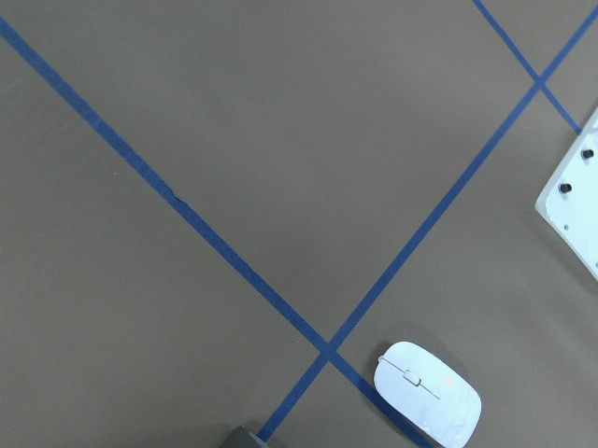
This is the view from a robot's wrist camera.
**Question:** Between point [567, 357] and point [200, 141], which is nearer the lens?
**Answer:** point [200, 141]

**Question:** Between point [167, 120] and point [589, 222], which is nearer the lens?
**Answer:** point [167, 120]

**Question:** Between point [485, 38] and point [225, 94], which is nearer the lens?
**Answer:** point [225, 94]

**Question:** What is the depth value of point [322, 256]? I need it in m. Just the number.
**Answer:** 0.380

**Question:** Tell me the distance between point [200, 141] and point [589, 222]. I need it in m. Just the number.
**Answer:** 0.419

